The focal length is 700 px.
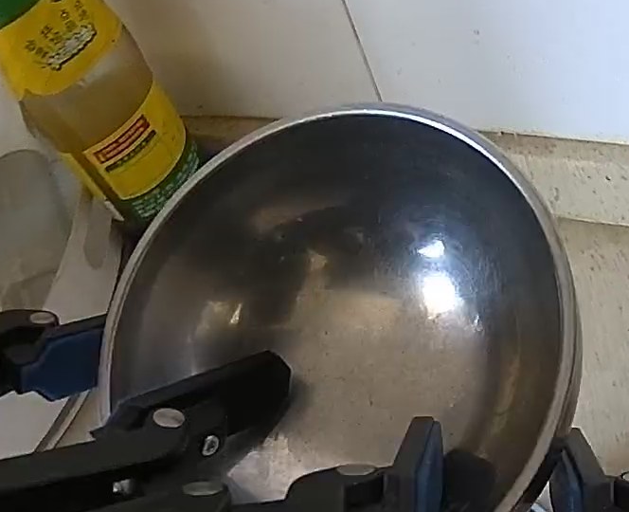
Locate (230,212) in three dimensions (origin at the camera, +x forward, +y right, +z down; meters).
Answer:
(0.178, -0.021, -0.011)

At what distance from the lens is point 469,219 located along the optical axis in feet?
0.507

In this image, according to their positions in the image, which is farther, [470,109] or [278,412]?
[470,109]

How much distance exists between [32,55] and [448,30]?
0.196 meters

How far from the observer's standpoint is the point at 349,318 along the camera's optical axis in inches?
6.93

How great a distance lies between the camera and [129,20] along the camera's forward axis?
1.269 ft

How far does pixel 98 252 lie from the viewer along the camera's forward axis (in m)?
0.402

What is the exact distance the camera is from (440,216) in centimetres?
16.0

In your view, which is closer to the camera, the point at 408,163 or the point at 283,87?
the point at 408,163

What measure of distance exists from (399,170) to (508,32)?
0.516 feet

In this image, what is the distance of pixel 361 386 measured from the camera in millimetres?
170

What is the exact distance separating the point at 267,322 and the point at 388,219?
0.042 meters

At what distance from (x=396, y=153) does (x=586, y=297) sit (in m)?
0.192

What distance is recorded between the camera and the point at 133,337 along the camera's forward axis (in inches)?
6.71

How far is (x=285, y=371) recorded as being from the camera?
0.572ft

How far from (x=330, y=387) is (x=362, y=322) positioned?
0.018m

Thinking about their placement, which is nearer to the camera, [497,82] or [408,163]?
[408,163]

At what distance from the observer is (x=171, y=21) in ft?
1.226

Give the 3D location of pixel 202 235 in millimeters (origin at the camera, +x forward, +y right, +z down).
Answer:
(178, -29, -5)

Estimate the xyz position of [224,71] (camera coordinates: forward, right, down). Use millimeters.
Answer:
(390, -54, -103)

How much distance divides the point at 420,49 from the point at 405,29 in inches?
0.49
